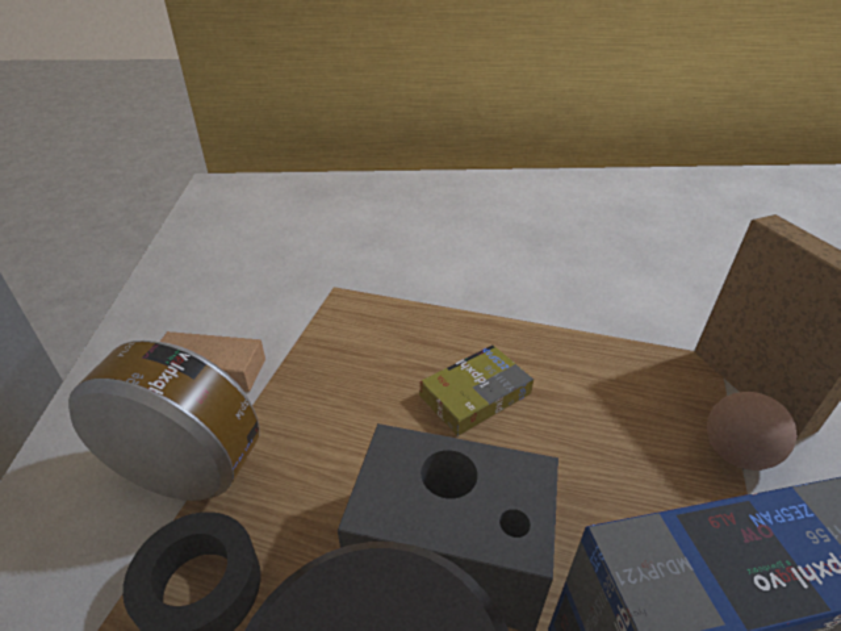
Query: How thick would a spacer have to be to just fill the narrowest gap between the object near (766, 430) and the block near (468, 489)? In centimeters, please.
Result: 10.3
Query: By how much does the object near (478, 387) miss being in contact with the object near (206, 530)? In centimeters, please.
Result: 12.3
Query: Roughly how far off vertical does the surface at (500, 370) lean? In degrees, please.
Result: 90
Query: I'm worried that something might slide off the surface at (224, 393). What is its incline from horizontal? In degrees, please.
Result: 54
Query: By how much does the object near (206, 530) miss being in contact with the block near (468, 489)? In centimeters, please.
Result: 4.0
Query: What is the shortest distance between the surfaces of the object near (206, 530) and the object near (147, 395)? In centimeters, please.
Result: 0.9
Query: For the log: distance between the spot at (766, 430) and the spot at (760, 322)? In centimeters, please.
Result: 7.4
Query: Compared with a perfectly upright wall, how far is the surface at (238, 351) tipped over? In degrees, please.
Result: 90
